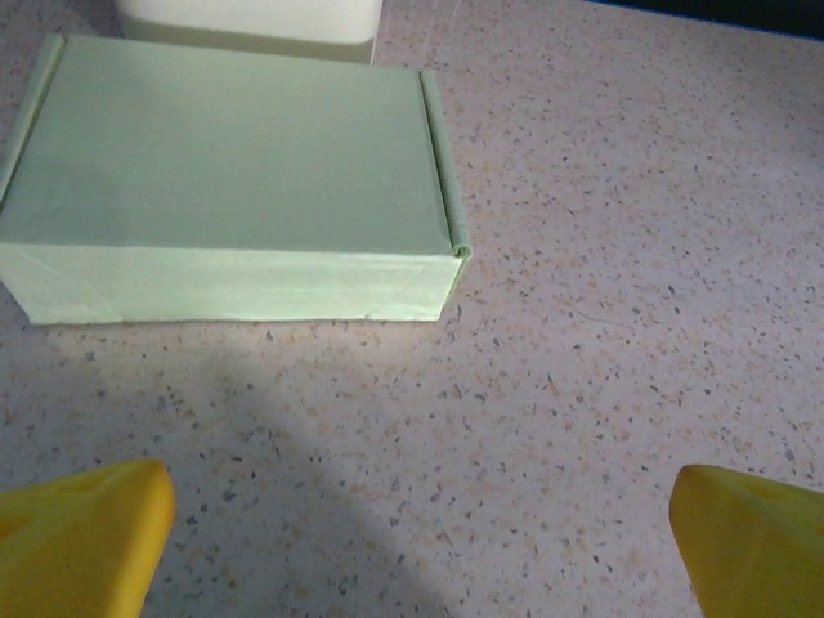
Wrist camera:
Q1. Which direction and how far sideways to align the fingertips with the pale light-green card box near (184, 183) in centimeters? Use a full sentence.
A1. The left-right offset of the pale light-green card box near (184, 183) with respect to the end effector is 7.8 centimetres to the left.

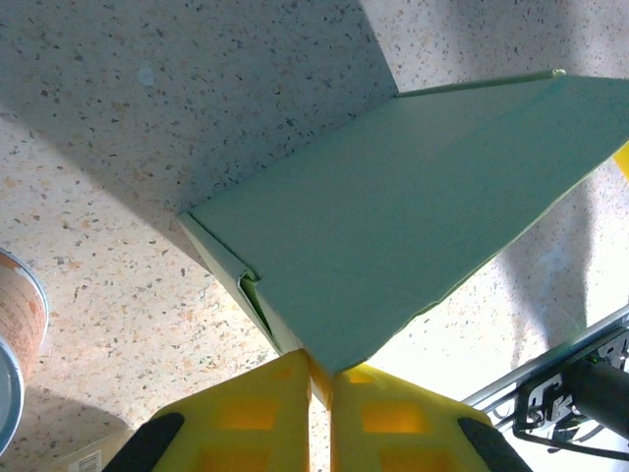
Q2. Which direction and how far sideways to align the fingertips with the paper box near (350, 236) in centimeters? Use a full sentence.
A2. The left-right offset of the paper box near (350, 236) with respect to the end effector is 0.9 centimetres to the right.

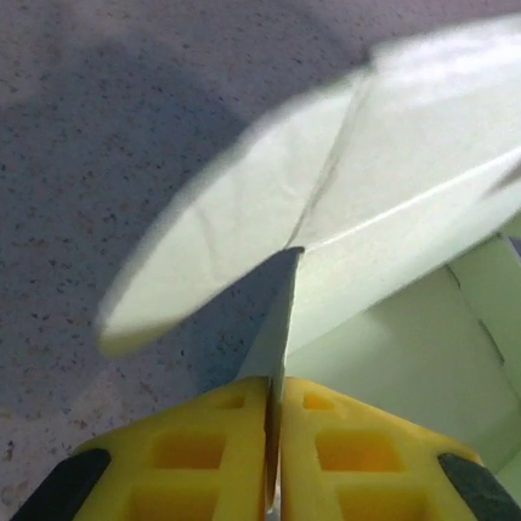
Q3. Which direction and how far sideways to align the fingertips with the paper box near (480, 132) in centimeters? Use a full sentence.
A3. The left-right offset of the paper box near (480, 132) with respect to the end effector is 3.7 centimetres to the right.

